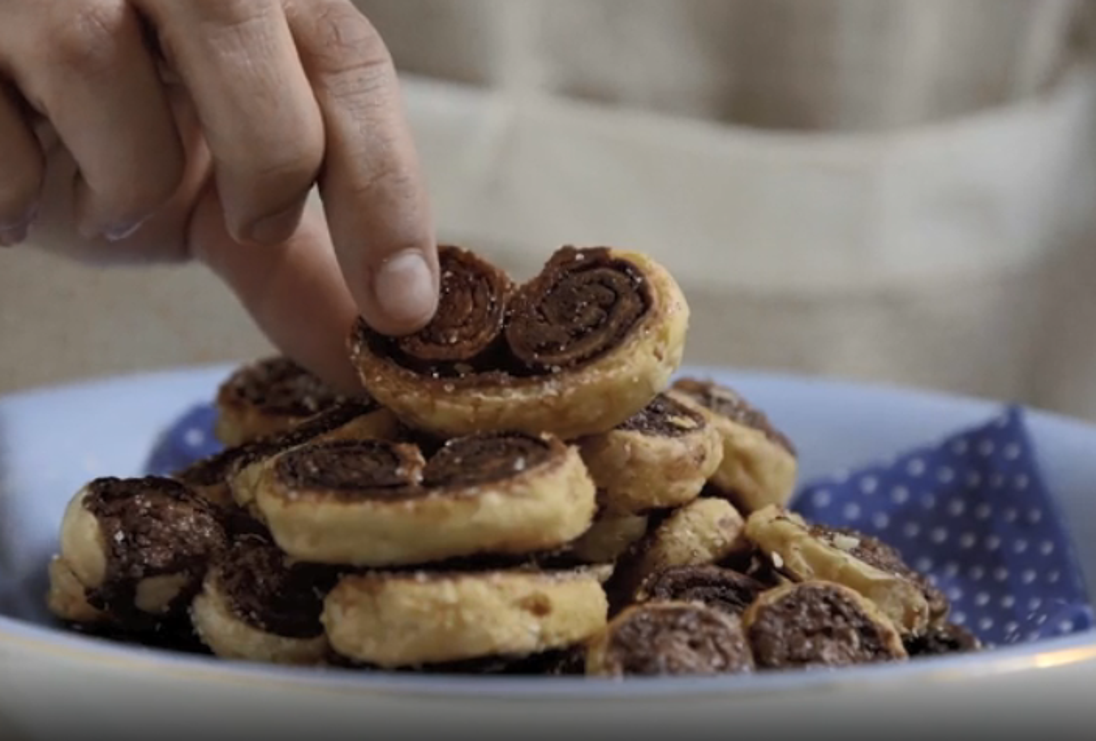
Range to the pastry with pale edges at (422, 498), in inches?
16.5 inches.
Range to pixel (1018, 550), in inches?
23.0 inches.
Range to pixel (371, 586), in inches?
16.4 inches.
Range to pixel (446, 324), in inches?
18.8 inches.
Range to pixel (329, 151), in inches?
19.3 inches.
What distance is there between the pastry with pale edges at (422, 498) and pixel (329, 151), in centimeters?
10.6 centimeters.
